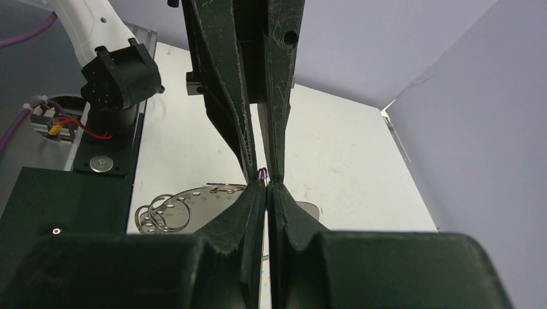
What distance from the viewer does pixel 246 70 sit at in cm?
16.2

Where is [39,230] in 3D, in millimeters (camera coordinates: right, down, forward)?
(-276, 91, 328)

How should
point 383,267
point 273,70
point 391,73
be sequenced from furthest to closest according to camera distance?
point 391,73
point 273,70
point 383,267

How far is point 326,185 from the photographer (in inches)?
23.97

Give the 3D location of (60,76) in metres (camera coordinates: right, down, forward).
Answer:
(-0.354, -0.131, 0.465)

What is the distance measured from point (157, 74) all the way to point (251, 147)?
1.004 feet

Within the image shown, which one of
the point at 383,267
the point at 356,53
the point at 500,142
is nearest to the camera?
the point at 383,267

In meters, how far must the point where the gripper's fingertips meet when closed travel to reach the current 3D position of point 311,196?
0.434

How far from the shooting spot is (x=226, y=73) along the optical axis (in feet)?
0.477

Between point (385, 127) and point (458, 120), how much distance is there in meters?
0.205

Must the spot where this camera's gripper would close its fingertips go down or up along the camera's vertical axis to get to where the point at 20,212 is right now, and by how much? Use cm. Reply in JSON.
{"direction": "down", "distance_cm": 5.2}

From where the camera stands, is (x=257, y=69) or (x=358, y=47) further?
(x=358, y=47)

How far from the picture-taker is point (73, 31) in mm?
338

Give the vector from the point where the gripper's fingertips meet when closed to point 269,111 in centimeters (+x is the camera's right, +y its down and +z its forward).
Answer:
(0.2, -4.1, 0.1)

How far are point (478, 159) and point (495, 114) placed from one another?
11.2cm

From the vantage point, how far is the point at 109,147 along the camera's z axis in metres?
0.428

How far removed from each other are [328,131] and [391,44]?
0.957 ft

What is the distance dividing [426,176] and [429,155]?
6.2cm

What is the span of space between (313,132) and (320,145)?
0.040 m

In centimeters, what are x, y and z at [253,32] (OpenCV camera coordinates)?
(-1.0, -6.9, 15.7)

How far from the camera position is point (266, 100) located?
0.153 m

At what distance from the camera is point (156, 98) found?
0.535 m

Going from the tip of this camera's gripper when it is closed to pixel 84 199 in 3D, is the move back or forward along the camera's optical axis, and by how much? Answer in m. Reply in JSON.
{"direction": "forward", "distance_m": 0.222}

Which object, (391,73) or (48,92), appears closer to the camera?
(48,92)

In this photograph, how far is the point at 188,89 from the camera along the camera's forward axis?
7.87 inches

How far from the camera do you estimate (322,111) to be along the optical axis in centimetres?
77.2

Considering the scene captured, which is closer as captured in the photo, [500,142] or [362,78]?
[500,142]
